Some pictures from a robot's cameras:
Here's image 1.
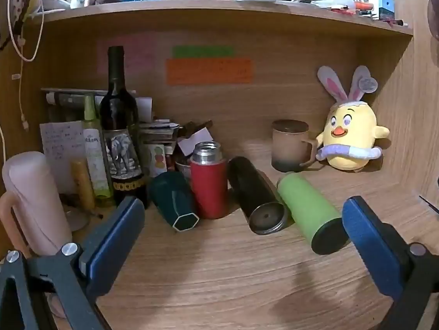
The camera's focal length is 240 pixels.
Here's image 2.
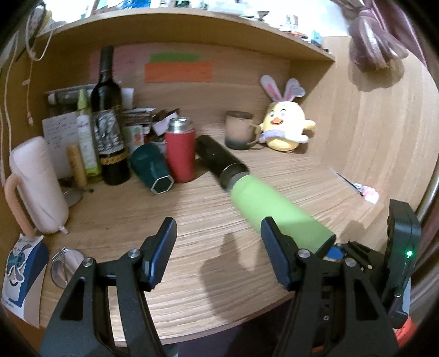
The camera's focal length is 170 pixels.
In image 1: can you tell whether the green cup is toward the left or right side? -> right
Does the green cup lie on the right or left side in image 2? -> left
